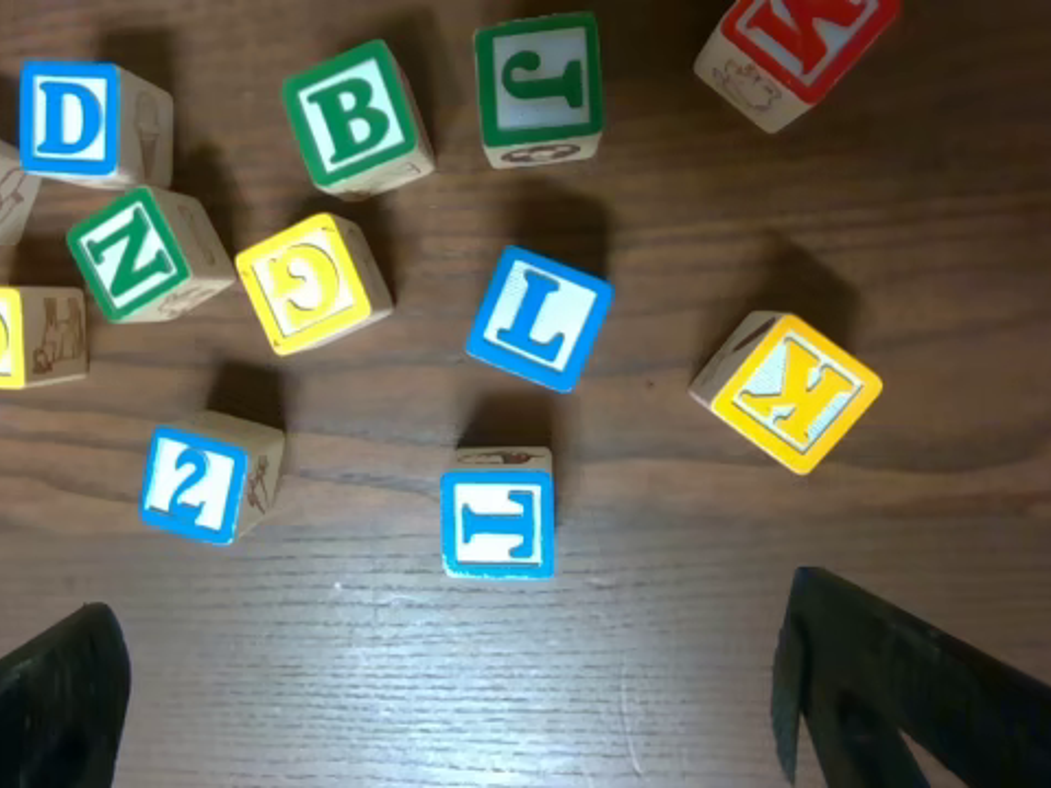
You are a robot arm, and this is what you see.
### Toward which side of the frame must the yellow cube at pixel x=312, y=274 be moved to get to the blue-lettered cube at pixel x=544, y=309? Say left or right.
right

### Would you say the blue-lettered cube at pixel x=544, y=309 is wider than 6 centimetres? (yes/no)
No.

